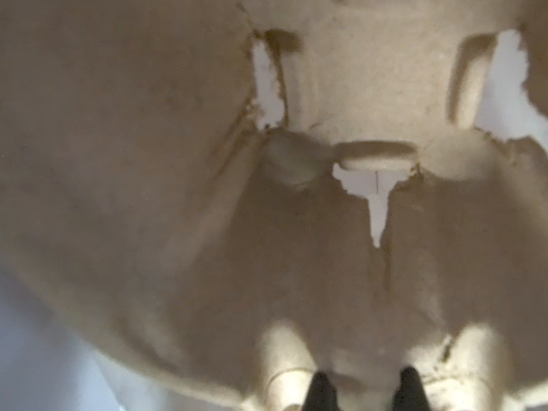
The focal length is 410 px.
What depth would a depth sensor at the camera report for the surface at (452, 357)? About 8.8 cm.
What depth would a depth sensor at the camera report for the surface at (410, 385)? About 8.5 cm.
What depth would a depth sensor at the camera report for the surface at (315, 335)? About 9.3 cm.
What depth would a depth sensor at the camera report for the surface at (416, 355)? About 8.8 cm.
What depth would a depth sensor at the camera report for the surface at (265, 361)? About 9.5 cm.
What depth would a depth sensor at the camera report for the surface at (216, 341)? About 9.5 cm.
